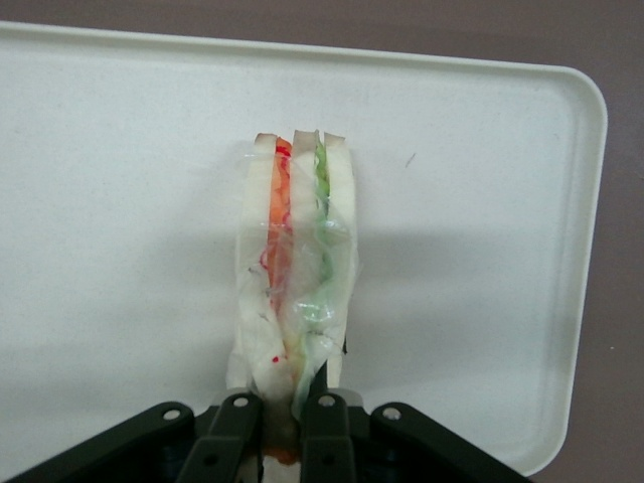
Q1. Say the depth of the sandwich. Report lengths in inches.
A1. 5.6 inches

Q2. Range to pixel <604, 110>, in inches?
A2. 9.2 inches

Q3. Could you work out the distance between pixel <146, 321> and pixel <448, 239>, in inches?
A3. 7.3 inches

